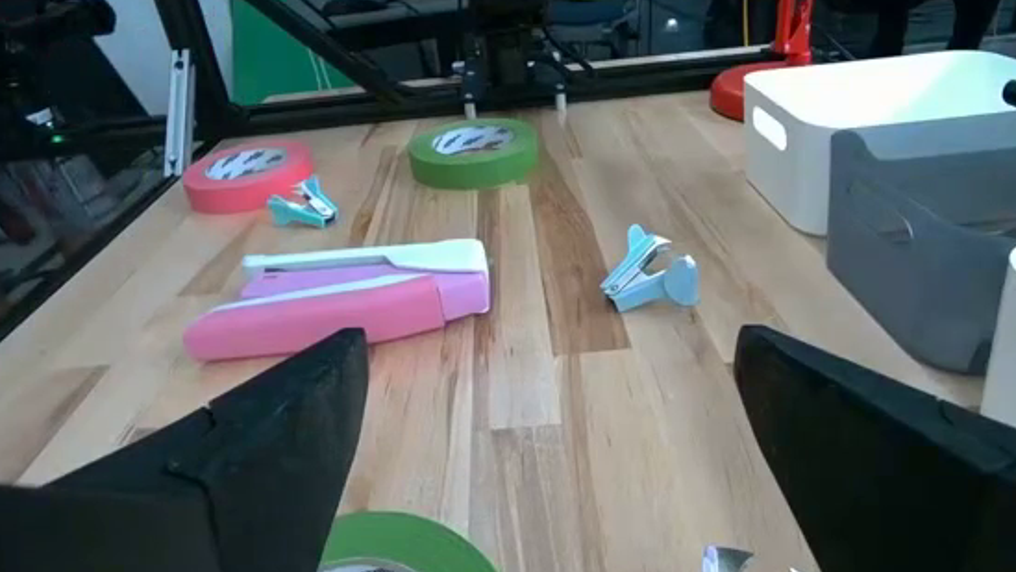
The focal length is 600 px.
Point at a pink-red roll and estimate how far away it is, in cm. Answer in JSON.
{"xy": [254, 171], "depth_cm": 55.7}
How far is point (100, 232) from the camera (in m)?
0.52
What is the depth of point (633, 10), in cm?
356.8
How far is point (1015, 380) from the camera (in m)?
0.23
